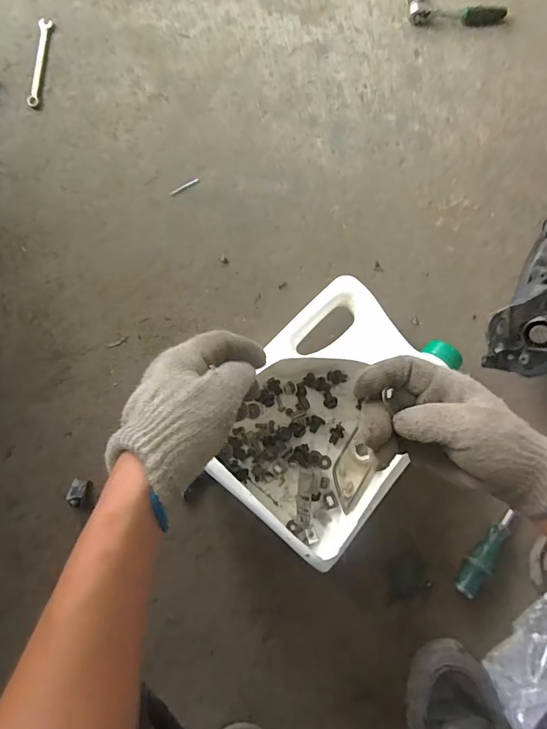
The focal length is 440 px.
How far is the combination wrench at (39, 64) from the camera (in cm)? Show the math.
Opposite edges: (47, 18), (31, 108)
Real size across the view ≈ 14.3 cm
Apparent size = √((47 − 31)² + (108 − 18)²) = 91 px
Depth = focal length × real size / apparent size = 440 × 14.3 / 91 = 69.1 cm
